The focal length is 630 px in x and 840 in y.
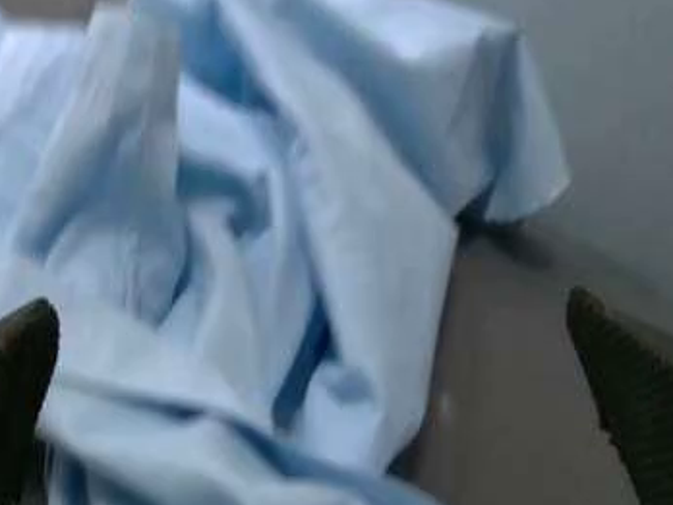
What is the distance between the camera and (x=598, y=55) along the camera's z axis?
502 mm

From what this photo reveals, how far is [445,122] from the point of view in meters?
0.407

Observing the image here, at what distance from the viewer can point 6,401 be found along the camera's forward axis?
0.304 ft

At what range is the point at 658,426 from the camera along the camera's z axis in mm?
105

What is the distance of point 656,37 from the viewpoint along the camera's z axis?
1.581 ft

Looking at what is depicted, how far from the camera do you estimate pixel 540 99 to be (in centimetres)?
44.0

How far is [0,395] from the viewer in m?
0.091
